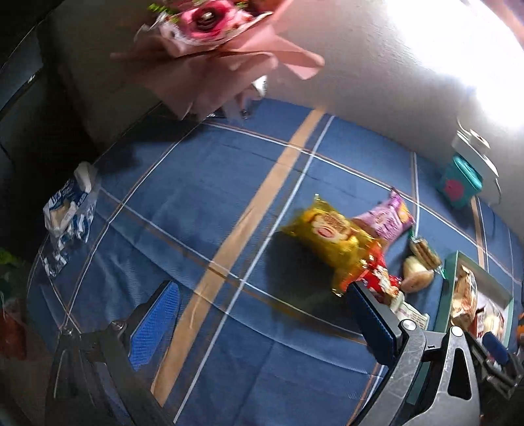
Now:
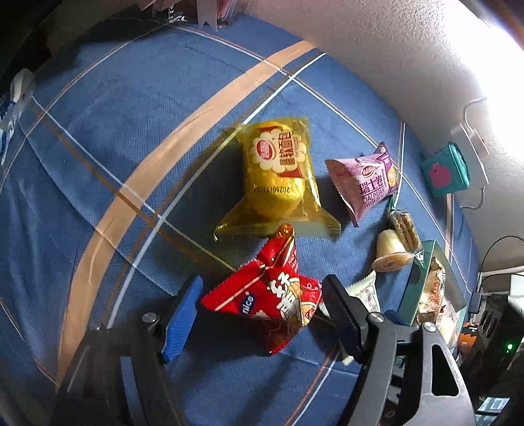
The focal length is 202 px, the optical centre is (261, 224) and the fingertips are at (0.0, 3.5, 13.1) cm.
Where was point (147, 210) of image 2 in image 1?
[232, 277]
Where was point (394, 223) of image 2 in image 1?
[413, 250]
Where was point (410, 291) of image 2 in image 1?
[443, 301]
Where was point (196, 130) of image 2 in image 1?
[255, 217]
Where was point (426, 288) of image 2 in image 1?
[458, 294]
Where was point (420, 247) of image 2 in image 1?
[440, 263]
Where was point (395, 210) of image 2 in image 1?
[413, 239]
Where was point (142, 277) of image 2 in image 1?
[233, 320]
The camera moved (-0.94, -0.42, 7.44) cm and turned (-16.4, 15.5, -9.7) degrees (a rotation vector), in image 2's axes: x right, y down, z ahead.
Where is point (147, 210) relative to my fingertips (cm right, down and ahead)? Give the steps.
Match in image 1: (232, 277)
Lens distortion: too large to triangulate
Estimated depth ~ 13.4 cm
Right of the camera ~ -8.5 cm
Down from the camera ~ -1.1 cm
From the fingertips = (right, down, depth) - fingertips = (-8.5, -1.1, 13.4) - (0.0, 3.5, 13.1) = (-8.5, -4.6, 0.3) cm
Between the fingers? no
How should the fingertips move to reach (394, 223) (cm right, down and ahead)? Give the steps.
Match in image 1: (413, 250)
Lens distortion: too large to triangulate
Estimated depth ~ 18.3 cm
Right of the camera ~ 14.4 cm
Down from the camera ~ -0.1 cm
From the fingertips = (right, down, depth) - fingertips = (14.4, -0.1, 18.3) - (0.0, 3.5, 13.1) = (14.4, -3.6, 5.2) cm
Between the fingers? no
